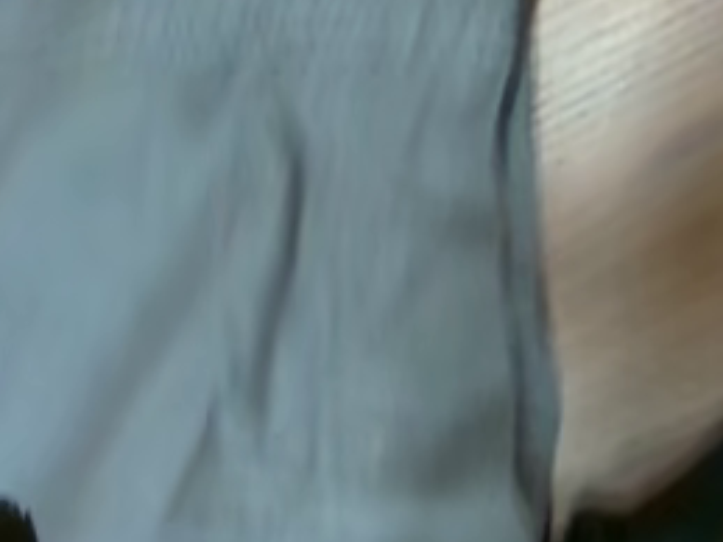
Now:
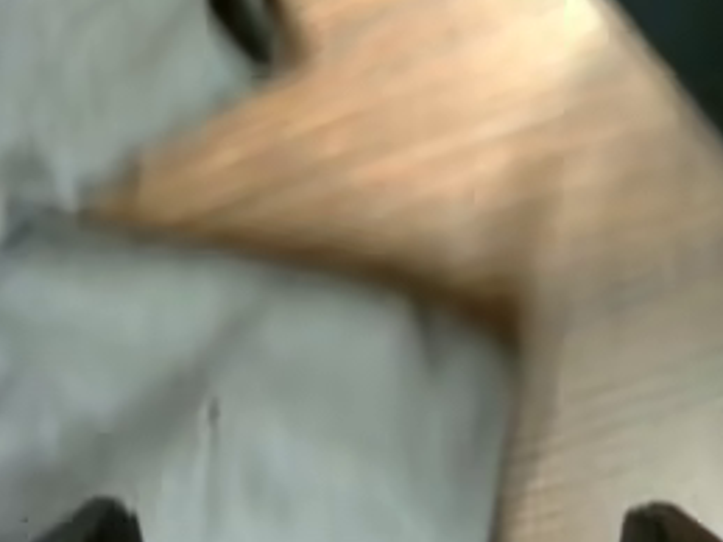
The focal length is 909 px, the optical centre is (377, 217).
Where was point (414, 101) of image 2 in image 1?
out of view
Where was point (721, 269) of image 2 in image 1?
out of view
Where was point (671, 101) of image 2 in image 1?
out of view
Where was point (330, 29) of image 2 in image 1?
out of view
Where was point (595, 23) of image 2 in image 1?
out of view
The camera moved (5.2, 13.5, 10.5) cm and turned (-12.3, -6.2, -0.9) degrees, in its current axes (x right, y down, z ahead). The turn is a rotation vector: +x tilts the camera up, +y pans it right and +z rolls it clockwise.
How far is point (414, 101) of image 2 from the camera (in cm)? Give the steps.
Same point in image 1: out of view, so can't triangulate
Depth by eye ~ 16.8 cm
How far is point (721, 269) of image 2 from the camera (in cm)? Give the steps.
Same point in image 1: out of view, so can't triangulate
Depth by eye ~ 15.5 cm
